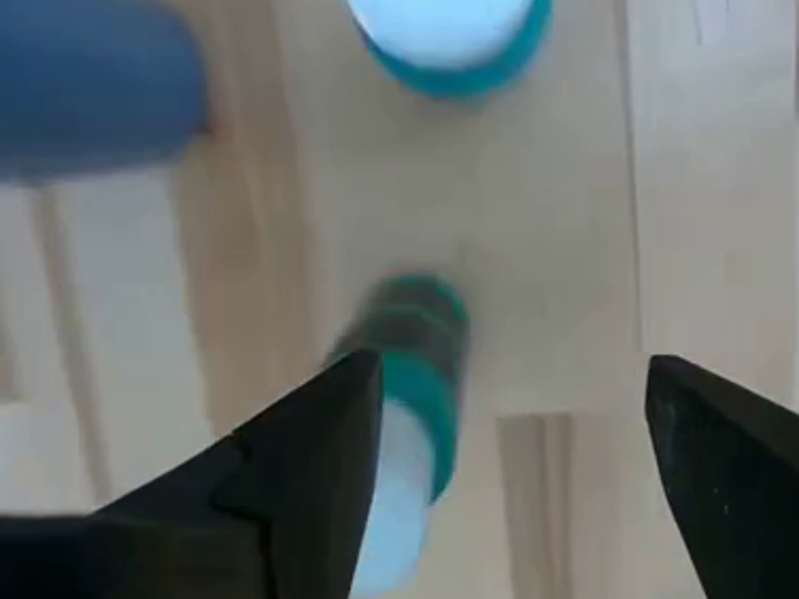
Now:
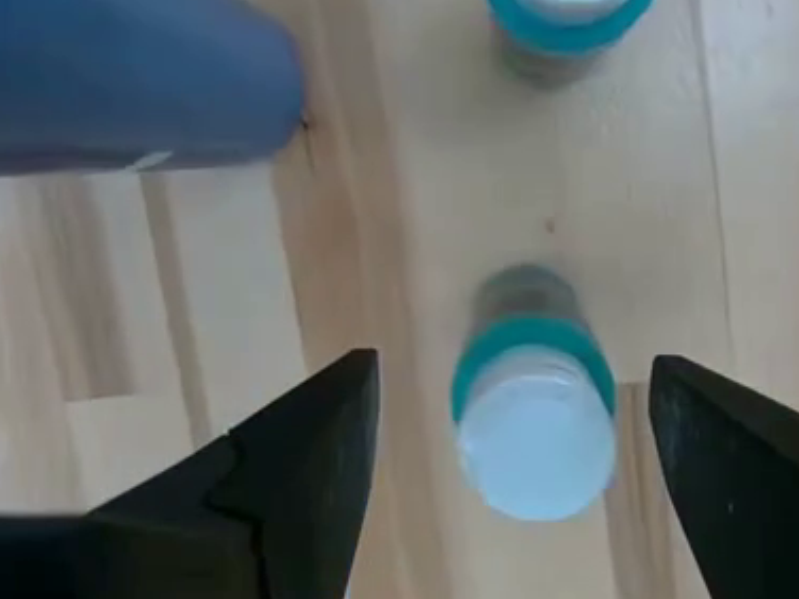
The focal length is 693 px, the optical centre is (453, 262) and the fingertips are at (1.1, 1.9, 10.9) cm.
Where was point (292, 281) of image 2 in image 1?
[189, 288]
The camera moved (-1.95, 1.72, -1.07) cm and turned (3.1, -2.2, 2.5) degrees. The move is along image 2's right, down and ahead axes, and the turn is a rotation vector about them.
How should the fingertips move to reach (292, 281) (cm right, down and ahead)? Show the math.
In image 1: (189, 288)
Lens distortion: small
Without the rotation = (189, 288) rotated by (-3.1, 2.2, -2.5) degrees = (220, 336)
Shift in x = 220 - 292 = -72 px
Pixels from centre = 220 - 453 = -233 px
Depth = (focal length * move right - pixels from centre * move ahead) / shift = (693 * (-1.95) - (-233) * (-1.07)) / (-72) = (-1351.35 - 249.31) / (-72) = -1600.66 / (-72) = 22.2 cm
Right of the camera = (x - centre x) * depth / focal length = (292 - 453) * 22.2 / 693 = -5.2 cm
Down from the camera = (y - centre y) * depth / focal length = (281 - 262) * 22.2 / 693 = 0.6 cm
Offset = (right, down, depth) - fingertips = (-5.2, 0.6, 22.2) - (1.1, 1.9, 10.9) = (-6.3, -1.3, 11.3) cm
Between the fingers? no
